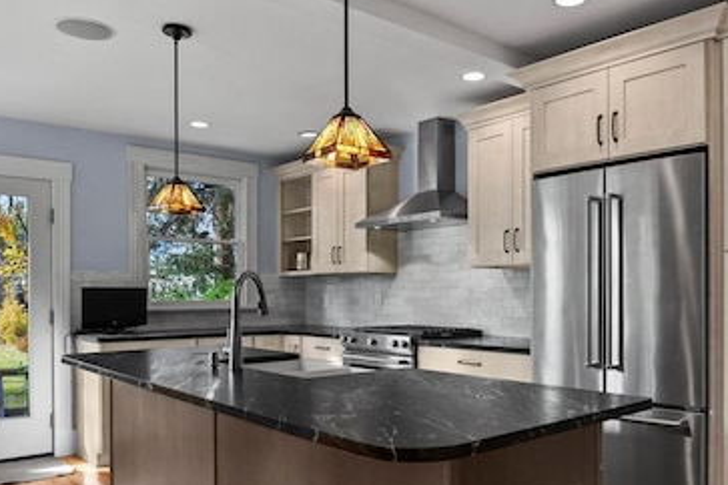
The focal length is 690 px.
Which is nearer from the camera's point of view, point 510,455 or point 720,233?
point 510,455

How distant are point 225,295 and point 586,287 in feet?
12.4

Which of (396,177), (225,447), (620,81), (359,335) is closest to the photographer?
(225,447)

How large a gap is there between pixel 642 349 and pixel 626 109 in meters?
1.11

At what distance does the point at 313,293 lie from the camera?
6.57 m

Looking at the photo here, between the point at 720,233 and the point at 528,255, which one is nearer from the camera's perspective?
the point at 720,233

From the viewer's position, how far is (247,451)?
7.55 feet

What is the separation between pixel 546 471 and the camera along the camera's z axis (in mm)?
1780

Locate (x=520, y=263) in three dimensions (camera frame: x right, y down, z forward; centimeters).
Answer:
(94, 13, 407)

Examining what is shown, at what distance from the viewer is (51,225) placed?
5300mm

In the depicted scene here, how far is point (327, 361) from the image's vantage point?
5343 mm

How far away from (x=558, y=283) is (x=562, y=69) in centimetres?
107

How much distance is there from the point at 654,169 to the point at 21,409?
4603 millimetres

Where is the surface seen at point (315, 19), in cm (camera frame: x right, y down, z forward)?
(-22, -104, 335)

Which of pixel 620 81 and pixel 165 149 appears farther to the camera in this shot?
pixel 165 149

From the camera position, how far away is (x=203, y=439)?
259 cm

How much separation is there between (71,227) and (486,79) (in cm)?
330

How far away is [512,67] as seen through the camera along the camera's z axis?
3.85 metres

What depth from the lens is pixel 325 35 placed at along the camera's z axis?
3.57 metres

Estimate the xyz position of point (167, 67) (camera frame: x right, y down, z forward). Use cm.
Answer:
(-111, -99, 410)

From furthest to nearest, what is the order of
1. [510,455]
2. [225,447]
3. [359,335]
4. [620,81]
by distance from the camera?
1. [359,335]
2. [620,81]
3. [225,447]
4. [510,455]

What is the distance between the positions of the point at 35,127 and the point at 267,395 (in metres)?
4.07

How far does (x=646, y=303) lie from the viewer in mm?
2995
